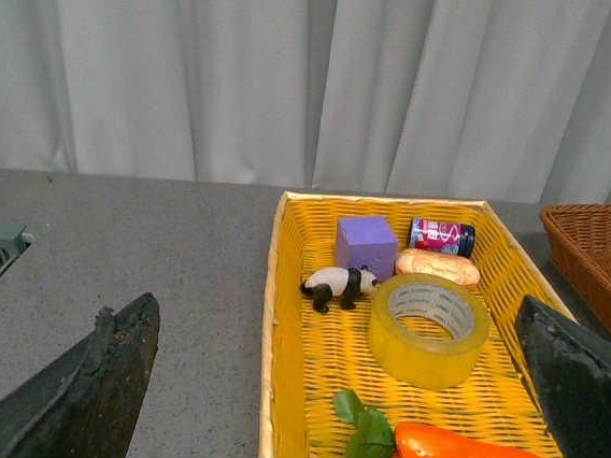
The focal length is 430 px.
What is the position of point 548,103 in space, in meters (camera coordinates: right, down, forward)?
(0.364, -0.188, 0.650)

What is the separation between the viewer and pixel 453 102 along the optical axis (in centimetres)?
63.8

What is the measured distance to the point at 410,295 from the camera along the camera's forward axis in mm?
465

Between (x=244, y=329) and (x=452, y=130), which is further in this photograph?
(x=452, y=130)

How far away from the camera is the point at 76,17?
0.589 m

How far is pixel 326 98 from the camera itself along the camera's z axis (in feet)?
2.042

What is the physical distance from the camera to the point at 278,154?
69.6 centimetres

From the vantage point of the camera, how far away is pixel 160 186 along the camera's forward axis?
0.711 metres

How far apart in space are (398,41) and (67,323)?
555mm

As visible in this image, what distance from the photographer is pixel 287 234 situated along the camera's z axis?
53.3 centimetres

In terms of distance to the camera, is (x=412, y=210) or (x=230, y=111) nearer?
(x=412, y=210)

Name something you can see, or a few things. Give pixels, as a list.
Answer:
- tape [429,329]

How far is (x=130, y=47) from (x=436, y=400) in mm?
596

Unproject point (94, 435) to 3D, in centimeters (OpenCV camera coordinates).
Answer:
(-3.6, 3.5, 7.2)

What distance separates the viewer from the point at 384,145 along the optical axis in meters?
0.693

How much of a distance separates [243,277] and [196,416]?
19.0 cm

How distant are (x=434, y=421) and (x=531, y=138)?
50.0cm

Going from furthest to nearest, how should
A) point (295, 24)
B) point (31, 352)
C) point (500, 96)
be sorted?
point (500, 96) > point (295, 24) > point (31, 352)
